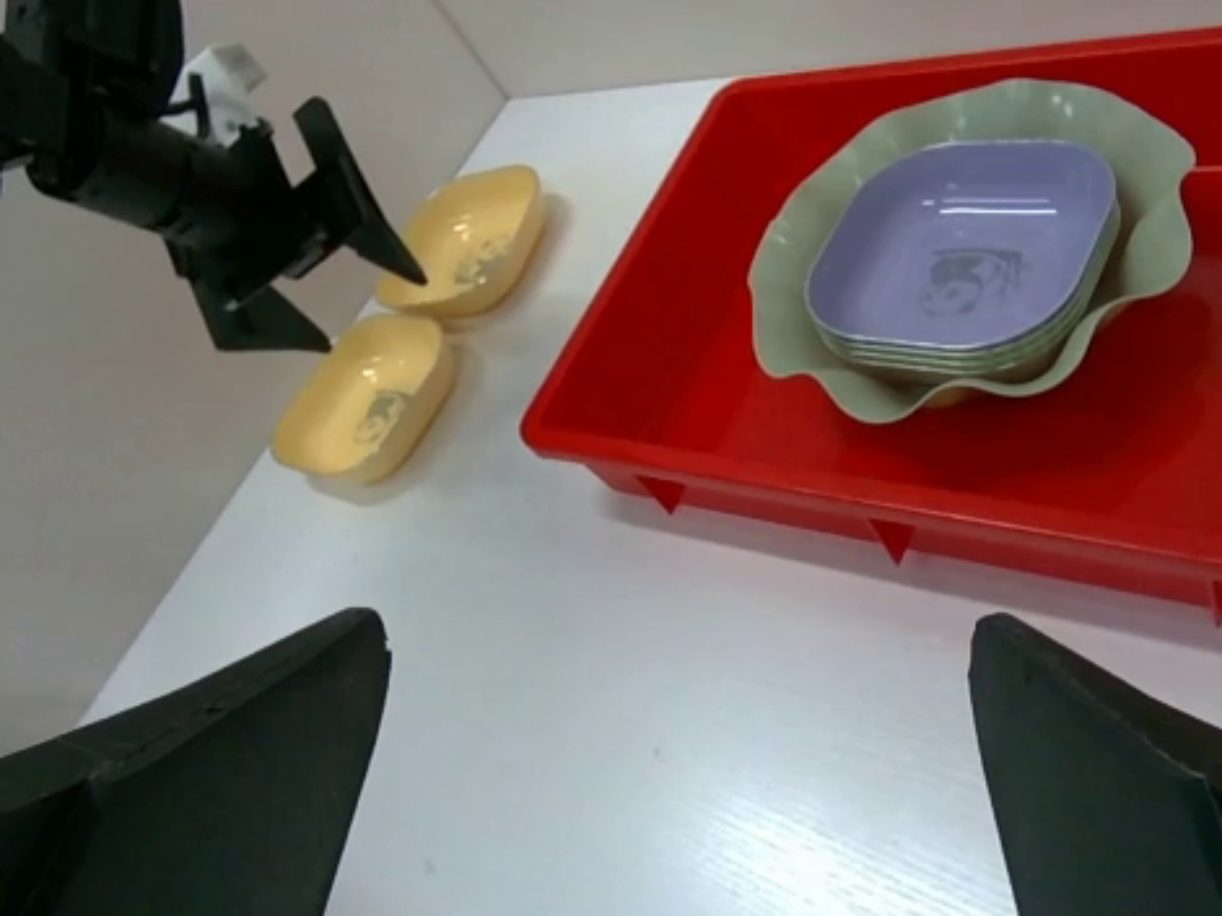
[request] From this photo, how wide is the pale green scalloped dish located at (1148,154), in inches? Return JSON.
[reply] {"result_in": 8.4}
